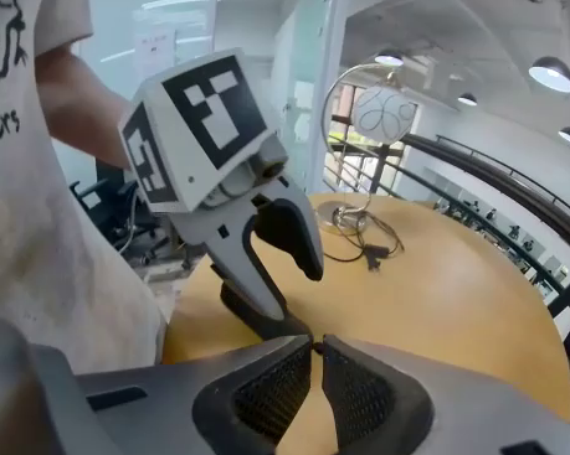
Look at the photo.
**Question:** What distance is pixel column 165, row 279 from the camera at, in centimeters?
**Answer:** 129.8 centimeters from the camera.

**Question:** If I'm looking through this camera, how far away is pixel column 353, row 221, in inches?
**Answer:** 19.5 inches from the camera.

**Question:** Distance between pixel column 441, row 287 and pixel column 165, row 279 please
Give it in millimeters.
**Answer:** Around 1610 millimeters.

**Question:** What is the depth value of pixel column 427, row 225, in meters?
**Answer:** That's 0.532 meters.

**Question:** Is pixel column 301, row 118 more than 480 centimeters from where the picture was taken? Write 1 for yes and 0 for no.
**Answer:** 0

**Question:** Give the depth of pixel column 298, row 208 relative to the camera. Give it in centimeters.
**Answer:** Roughly 17.9 centimeters.

